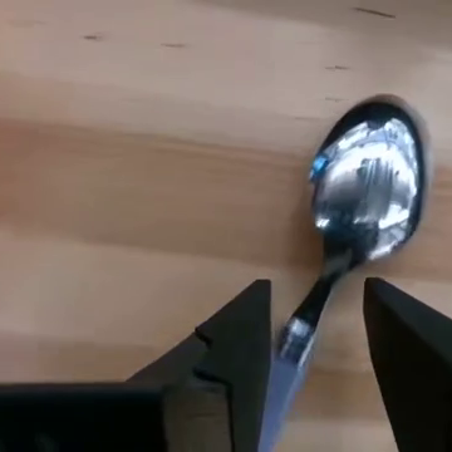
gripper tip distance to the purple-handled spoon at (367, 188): 1.3 inches
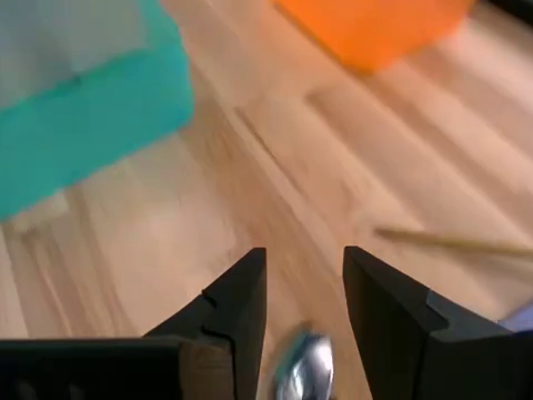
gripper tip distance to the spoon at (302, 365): 3.8 inches
